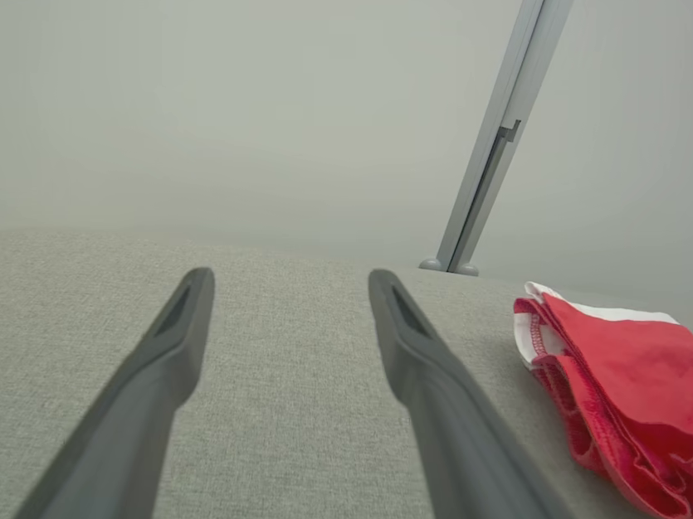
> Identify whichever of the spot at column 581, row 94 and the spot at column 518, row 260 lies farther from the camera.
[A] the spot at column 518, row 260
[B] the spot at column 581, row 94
A
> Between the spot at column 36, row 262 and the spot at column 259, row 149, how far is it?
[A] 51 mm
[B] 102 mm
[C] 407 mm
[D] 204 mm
C
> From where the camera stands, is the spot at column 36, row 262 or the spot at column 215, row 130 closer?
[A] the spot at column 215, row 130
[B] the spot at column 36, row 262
B
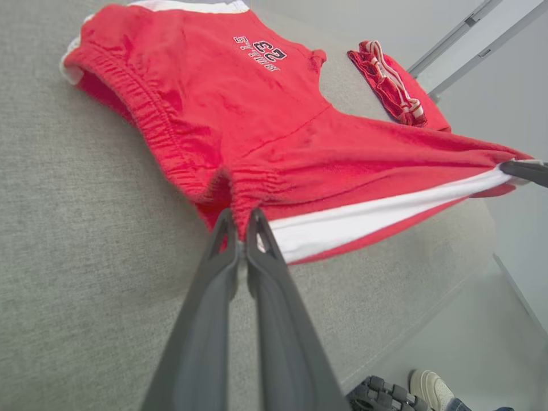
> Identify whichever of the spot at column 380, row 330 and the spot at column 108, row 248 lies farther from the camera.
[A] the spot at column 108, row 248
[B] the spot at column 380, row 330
B
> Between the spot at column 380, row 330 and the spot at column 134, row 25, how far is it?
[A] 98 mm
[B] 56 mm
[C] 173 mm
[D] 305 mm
D
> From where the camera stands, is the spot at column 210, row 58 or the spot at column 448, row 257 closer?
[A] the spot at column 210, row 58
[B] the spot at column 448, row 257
A
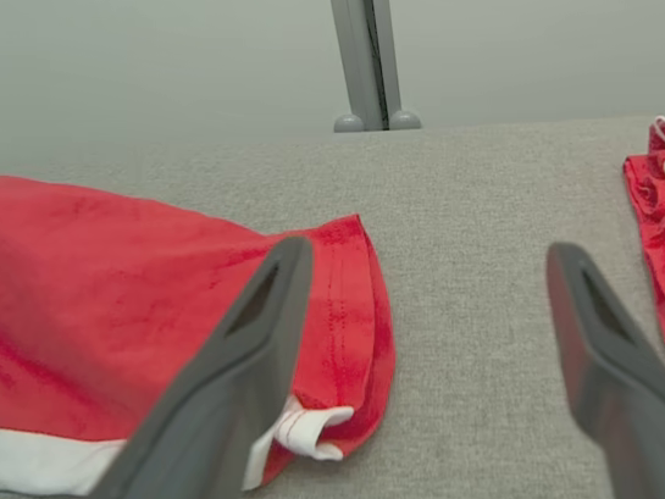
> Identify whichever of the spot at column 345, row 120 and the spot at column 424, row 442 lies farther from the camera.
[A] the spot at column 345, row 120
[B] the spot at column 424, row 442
A
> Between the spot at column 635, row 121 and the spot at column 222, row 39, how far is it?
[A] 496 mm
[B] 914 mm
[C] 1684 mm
A
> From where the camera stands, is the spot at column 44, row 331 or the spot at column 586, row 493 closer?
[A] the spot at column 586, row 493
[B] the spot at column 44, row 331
A
